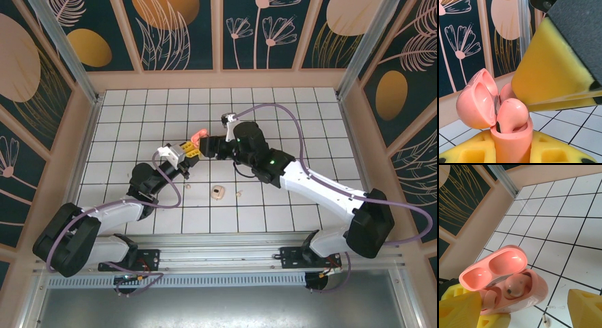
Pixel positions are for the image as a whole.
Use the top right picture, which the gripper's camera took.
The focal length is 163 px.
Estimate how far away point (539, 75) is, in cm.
7.2
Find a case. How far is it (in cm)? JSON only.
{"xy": [513, 146], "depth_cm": 7.1}
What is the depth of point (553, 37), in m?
0.064
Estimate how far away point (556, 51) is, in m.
0.063
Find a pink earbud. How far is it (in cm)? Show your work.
Location: (511, 114)
Opposite edges: (496, 120), (527, 109)
Span in pixels = √((527 − 496)² + (120 − 109)²) = 33 px
Actual span ≈ 1.5 cm
Distance = focal length × actual span / span in pixels = 163 × 1.5 / 33 = 7.4 cm
